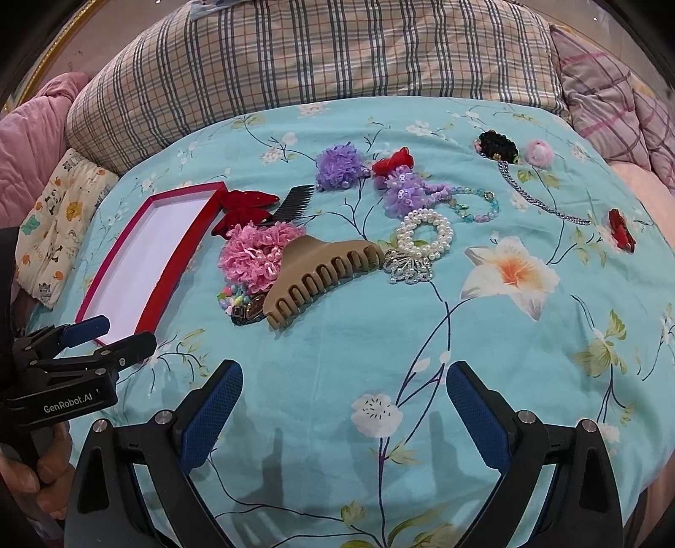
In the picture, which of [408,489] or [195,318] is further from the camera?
[195,318]

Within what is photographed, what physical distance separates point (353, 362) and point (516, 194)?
0.903ft

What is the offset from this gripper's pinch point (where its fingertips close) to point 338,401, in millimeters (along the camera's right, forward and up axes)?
(-4, 36, -38)

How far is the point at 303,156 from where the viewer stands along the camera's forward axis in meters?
0.383

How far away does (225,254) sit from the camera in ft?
0.879

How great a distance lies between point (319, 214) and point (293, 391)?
211 mm

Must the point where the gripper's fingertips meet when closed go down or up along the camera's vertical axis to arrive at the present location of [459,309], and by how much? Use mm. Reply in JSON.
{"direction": "up", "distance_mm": 23}

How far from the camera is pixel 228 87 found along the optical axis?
1.287ft

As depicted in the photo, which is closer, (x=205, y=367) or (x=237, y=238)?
(x=205, y=367)

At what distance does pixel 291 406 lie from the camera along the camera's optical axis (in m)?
0.172

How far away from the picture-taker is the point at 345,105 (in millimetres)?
422

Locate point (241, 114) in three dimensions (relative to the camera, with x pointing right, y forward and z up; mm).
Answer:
(-227, 457, 397)

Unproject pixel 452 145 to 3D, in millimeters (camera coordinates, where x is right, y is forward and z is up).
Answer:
(161, 316, 212)

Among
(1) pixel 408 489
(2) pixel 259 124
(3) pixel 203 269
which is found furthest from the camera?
(2) pixel 259 124

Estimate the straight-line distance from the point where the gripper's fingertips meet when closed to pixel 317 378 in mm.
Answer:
61

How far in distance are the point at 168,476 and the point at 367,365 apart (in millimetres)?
146

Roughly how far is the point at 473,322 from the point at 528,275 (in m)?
0.087

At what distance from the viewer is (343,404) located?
0.163 m

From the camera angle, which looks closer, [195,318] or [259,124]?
[195,318]

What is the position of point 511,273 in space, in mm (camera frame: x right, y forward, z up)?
(151, 198, 15)

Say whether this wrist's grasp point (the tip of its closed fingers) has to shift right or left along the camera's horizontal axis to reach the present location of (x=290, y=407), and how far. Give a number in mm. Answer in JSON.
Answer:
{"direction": "left", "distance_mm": 38}

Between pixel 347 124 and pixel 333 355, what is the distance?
0.390m

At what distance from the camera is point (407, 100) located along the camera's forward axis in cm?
40.6

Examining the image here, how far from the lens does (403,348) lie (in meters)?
0.176

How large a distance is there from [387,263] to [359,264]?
0.027 metres

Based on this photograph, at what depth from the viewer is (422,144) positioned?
329mm

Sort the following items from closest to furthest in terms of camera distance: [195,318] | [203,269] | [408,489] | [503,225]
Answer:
1. [408,489]
2. [503,225]
3. [195,318]
4. [203,269]
